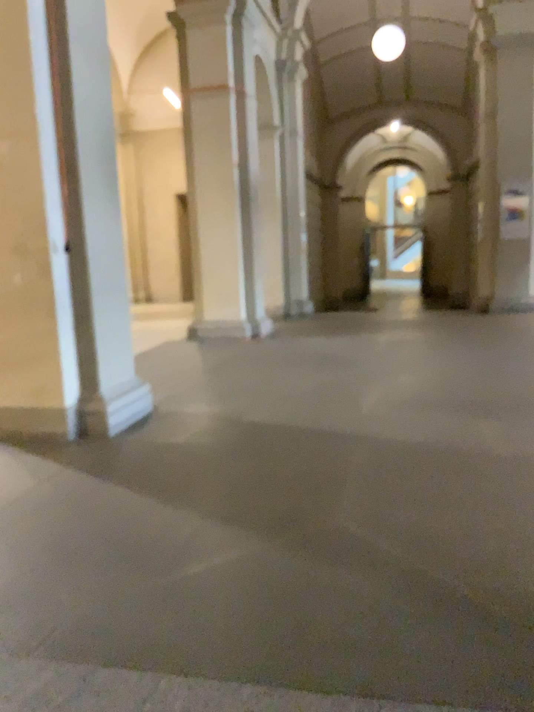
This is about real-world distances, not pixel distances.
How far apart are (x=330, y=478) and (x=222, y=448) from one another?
802mm

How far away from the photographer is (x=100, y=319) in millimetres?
4043

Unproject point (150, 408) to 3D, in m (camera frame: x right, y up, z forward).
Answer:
(-0.86, -0.45, 4.48)

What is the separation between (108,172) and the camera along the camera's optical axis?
4.07 m

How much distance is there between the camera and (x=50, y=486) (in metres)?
3.11

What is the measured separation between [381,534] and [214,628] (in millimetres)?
853

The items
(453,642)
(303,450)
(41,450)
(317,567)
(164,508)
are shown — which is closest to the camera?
(453,642)

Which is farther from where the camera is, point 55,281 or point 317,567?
point 55,281

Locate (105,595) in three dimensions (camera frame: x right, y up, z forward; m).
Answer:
(-0.55, -0.85, 2.08)

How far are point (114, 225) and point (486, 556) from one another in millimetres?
3108

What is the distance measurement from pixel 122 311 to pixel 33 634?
2.60 meters

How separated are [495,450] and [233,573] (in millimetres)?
1836

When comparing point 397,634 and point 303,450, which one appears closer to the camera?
point 397,634

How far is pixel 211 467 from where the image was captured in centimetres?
328

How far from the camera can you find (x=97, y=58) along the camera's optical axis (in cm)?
391

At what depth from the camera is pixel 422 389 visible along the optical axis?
475 centimetres

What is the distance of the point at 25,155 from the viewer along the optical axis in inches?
147

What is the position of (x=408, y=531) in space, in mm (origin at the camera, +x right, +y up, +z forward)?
(581, -744, 2455)

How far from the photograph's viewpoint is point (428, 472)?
308 cm

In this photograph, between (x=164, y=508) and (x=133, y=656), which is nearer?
(x=133, y=656)

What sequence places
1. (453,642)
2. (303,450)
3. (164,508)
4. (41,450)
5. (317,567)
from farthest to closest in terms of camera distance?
(41,450) → (303,450) → (164,508) → (317,567) → (453,642)

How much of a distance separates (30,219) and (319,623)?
3.00 metres

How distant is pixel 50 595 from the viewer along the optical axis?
6.88 ft
